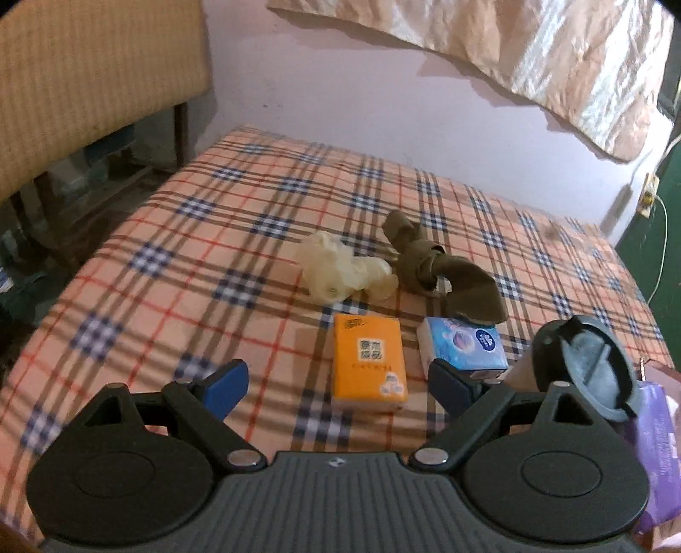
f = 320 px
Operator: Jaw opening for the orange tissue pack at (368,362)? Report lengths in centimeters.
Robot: 5.4 centimeters.
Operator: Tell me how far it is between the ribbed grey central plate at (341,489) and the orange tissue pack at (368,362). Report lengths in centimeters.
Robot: 17.7 centimeters.
